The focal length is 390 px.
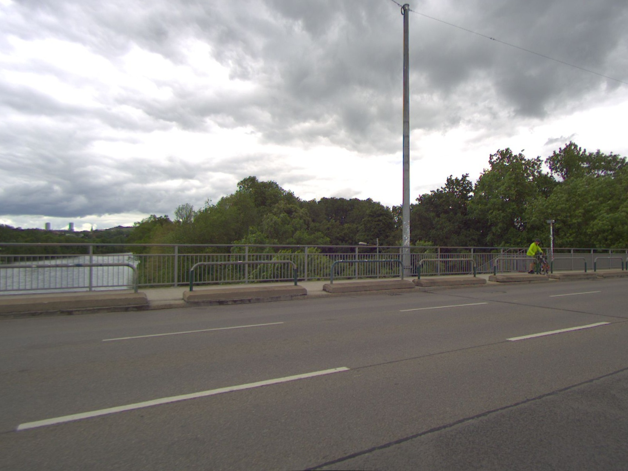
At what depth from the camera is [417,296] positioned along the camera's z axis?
10674mm

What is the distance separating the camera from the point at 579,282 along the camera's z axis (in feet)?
47.3

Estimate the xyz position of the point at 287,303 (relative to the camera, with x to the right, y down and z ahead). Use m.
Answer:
(-0.62, 1.59, 9.37)

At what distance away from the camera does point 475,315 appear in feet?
24.7

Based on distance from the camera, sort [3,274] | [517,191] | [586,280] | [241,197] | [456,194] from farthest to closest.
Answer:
[241,197] → [456,194] → [517,191] → [586,280] → [3,274]

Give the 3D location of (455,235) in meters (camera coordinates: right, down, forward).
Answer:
(16.95, 0.05, 45.45)

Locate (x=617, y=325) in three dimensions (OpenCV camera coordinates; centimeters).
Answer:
(537, 153, 654)

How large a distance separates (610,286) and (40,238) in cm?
1788

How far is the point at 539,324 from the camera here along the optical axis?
22.0ft

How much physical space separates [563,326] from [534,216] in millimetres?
33721

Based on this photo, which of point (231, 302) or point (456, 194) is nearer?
point (231, 302)

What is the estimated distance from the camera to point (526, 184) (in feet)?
149

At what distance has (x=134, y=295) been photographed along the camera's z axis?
30.2ft

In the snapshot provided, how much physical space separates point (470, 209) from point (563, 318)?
4102 cm

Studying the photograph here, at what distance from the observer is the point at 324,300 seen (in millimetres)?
9973

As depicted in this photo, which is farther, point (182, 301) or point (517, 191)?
point (517, 191)

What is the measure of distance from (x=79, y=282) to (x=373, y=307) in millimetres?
8320

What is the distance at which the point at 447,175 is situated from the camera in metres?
53.1

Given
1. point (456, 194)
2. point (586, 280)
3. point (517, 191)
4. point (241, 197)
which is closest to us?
point (586, 280)

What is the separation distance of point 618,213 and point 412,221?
25970mm

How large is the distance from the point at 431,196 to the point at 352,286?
42.9 meters

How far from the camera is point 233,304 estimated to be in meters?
9.33
